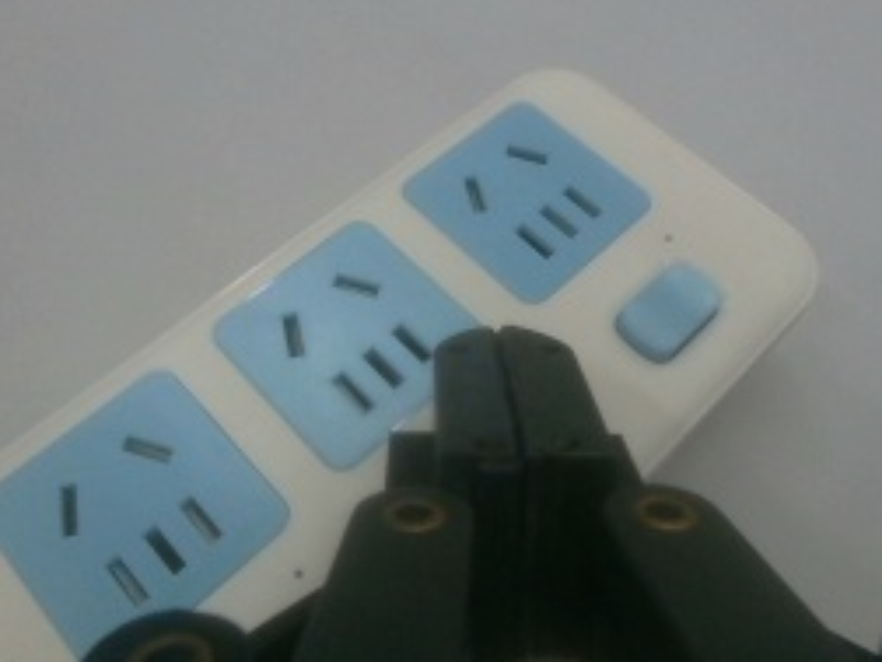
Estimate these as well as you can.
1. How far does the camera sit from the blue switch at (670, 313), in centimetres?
12.8 centimetres
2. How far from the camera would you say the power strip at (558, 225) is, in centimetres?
13.6 centimetres
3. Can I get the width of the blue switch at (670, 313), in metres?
0.012 metres
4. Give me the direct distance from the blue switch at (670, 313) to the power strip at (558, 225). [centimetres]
2.5 centimetres
